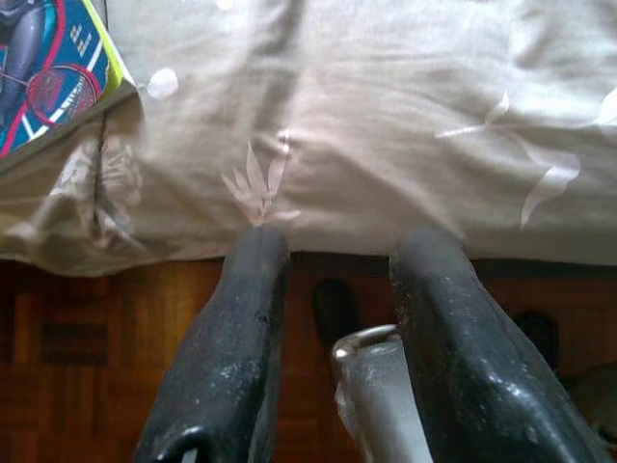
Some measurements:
**What's the z-distance of the surface at x=152, y=154 from the camera?**
around 25.7 centimeters

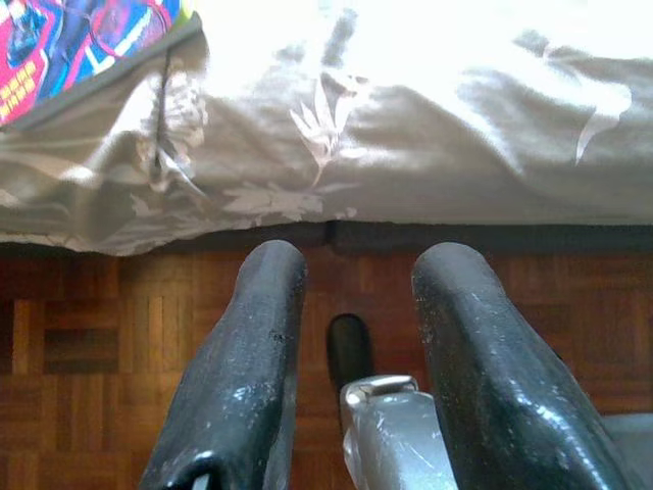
**What's the z-distance of the surface at x=557, y=93 from the camera?**
around 22.7 centimeters

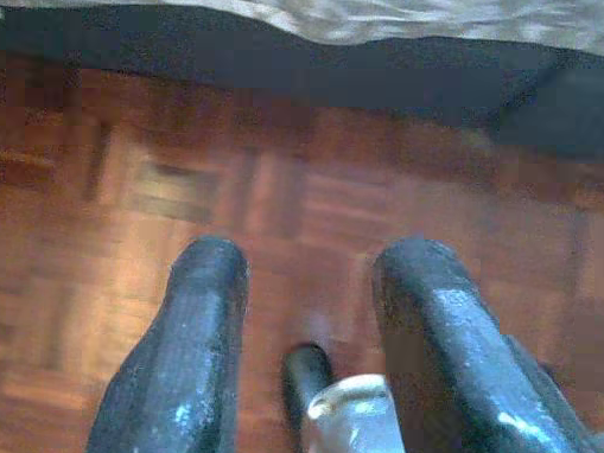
**What's the z-distance of the surface at x=501, y=176 from the camera?**
around 70.7 centimeters

